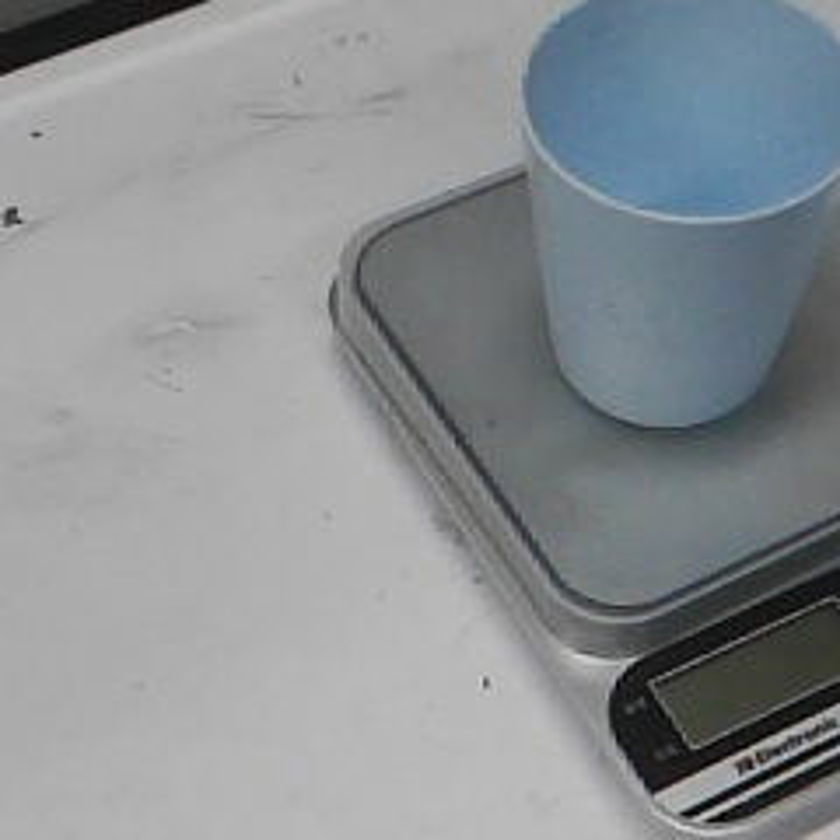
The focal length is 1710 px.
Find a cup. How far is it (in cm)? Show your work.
Position in the image: (691, 106)
Opposite edges: (525, 150), (817, 247)
Size in the image = sqrt((817 - 525)^2 + (247 - 150)^2) = 308 px
True size: about 6.7 cm
Distance = focal length * true size / size in the image = 1710 * 6.7 / 308 = 37.2 cm
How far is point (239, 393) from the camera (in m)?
0.481
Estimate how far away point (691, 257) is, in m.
0.362
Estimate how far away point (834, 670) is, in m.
0.411
